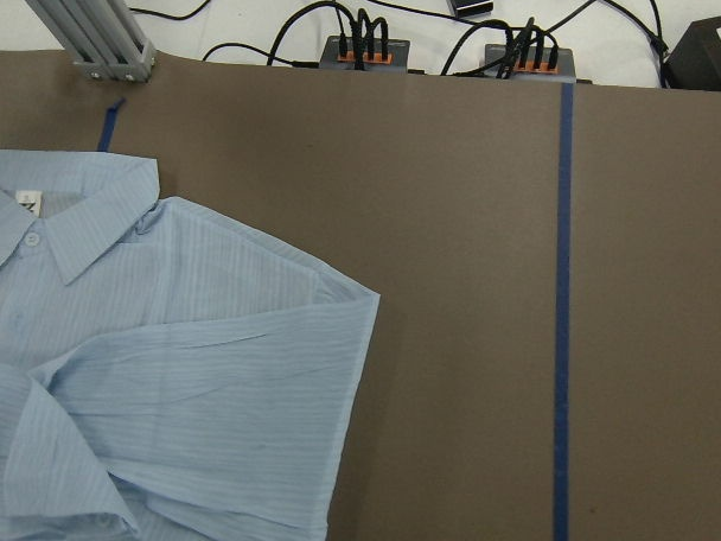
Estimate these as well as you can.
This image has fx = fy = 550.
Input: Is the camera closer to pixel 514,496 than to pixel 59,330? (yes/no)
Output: Yes
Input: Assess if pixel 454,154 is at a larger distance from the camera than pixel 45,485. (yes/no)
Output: Yes
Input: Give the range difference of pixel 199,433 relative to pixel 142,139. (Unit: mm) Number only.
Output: -86
